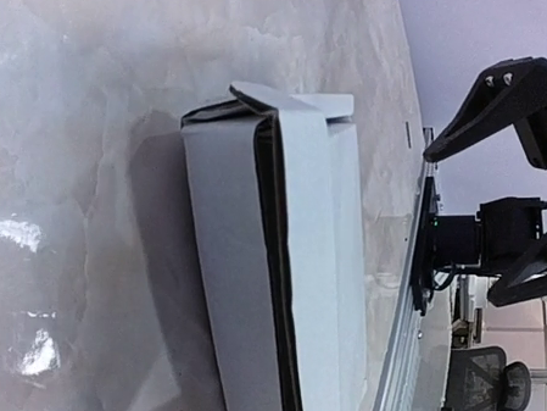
pixel [495, 210] z distance from camera: 46.2cm
distance camera to pixel [502, 29]: 48.6cm
pixel [94, 154] or pixel [541, 334] in front: pixel [94, 154]
straight-line distance pixel [495, 210] to pixel [316, 79]: 35.0cm
extra camera distance pixel [316, 79] compared to pixel [151, 276]: 10.9cm
viewer distance to pixel [498, 114]: 19.6cm
